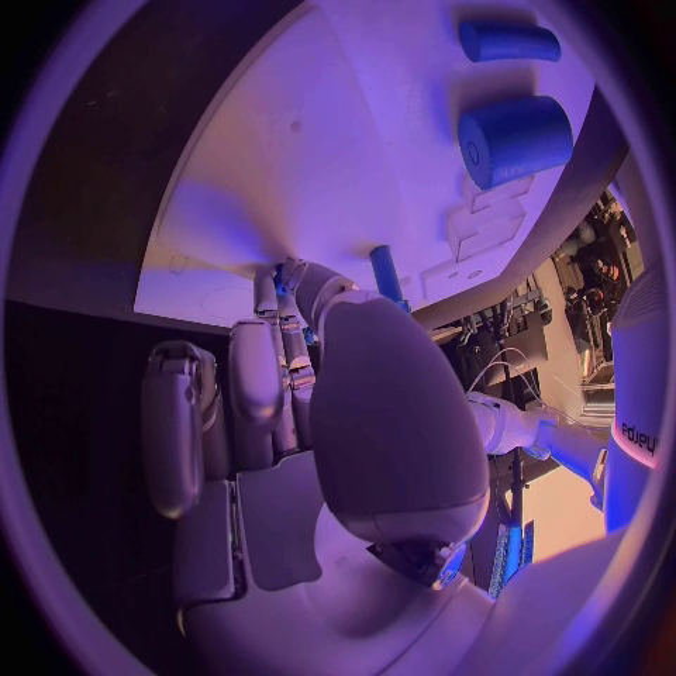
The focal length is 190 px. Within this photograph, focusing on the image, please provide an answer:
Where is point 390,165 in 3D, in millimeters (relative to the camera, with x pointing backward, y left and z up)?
(-84, -31, 75)

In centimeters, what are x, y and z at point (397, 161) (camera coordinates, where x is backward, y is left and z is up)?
(-8.2, -3.5, 7.6)

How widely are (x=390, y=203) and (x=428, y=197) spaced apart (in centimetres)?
2.9

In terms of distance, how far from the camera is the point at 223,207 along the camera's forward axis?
83 millimetres

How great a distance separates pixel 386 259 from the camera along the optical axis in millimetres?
129

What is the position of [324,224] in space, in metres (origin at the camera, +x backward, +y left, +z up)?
(-0.116, 0.006, 0.059)

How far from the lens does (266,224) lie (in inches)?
4.07

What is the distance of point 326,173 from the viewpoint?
0.275 ft

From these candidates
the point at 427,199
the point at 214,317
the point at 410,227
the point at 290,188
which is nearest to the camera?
the point at 290,188

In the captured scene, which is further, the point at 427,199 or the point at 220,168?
the point at 427,199

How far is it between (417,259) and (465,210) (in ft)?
0.227

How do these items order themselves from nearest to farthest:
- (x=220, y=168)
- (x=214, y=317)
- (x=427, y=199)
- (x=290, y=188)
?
(x=220, y=168)
(x=290, y=188)
(x=427, y=199)
(x=214, y=317)

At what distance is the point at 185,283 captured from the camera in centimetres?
12.6

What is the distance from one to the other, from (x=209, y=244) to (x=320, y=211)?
0.073m

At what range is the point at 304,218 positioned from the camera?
10.8 cm

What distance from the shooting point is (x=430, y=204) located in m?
0.113

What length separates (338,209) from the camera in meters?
0.107

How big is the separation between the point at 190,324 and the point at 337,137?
0.239 m

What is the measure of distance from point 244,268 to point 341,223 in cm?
7.7

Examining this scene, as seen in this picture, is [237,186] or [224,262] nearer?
[237,186]

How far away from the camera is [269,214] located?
9.8 cm

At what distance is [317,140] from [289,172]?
1.9 centimetres
